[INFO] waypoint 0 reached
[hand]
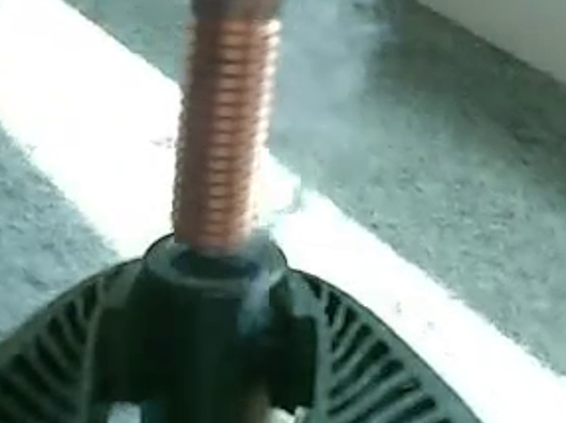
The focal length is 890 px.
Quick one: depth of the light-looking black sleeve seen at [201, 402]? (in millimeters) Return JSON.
{"answer_mm": 117}
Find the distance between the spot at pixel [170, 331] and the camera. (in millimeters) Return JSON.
{"answer_mm": 114}
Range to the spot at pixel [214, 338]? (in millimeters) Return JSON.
{"answer_mm": 114}
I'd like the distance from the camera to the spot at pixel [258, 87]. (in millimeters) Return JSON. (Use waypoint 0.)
{"answer_mm": 101}
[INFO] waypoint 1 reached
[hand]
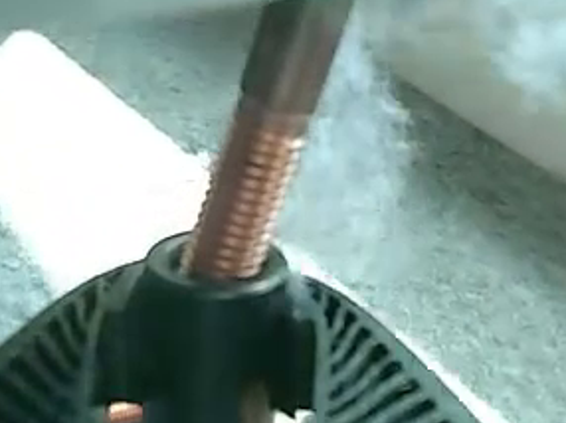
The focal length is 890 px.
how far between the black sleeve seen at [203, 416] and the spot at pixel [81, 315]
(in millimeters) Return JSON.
{"answer_mm": 20}
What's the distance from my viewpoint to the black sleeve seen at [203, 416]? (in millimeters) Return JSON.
{"answer_mm": 118}
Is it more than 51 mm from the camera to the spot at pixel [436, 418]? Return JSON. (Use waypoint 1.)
{"answer": true}
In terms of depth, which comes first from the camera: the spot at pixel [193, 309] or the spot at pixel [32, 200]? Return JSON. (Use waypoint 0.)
{"answer": "spot at pixel [193, 309]"}
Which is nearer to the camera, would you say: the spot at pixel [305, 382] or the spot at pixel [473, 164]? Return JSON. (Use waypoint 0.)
{"answer": "spot at pixel [305, 382]"}
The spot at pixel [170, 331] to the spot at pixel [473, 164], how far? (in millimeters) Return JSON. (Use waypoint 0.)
{"answer_mm": 316}
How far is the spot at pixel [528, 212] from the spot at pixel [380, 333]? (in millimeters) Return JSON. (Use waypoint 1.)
{"answer_mm": 376}
